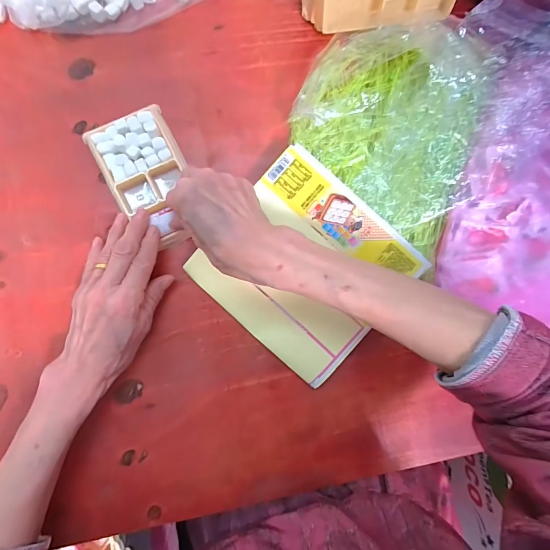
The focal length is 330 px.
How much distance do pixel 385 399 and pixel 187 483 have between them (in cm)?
21.1

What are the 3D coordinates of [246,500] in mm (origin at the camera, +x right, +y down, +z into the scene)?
(-28, 220, 318)

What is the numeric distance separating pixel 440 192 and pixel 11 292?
1.367 ft

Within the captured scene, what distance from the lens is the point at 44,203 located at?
0.32 metres

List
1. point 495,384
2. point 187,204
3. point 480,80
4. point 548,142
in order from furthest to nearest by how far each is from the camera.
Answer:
point 548,142 → point 480,80 → point 187,204 → point 495,384

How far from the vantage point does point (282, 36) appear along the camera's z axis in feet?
1.15

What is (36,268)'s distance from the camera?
0.31 meters

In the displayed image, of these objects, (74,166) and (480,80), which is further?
(74,166)

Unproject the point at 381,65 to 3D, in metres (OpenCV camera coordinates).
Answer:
(0.113, -0.221, 0.344)

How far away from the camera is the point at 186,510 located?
31.3 cm

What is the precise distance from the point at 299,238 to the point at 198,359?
0.524 ft

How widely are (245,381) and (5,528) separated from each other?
20.5 cm

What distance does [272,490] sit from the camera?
322 mm

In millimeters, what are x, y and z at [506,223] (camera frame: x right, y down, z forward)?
(218, -48, 306)

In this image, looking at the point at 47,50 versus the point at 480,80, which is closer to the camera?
the point at 480,80

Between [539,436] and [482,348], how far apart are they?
55mm

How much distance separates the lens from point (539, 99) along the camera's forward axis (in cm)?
29.0

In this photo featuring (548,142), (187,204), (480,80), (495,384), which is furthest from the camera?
(548,142)

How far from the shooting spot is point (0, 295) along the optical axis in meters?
0.31

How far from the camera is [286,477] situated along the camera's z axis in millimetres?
323

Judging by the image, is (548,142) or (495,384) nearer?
(495,384)

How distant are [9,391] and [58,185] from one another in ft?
0.66

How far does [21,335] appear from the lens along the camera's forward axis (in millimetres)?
308
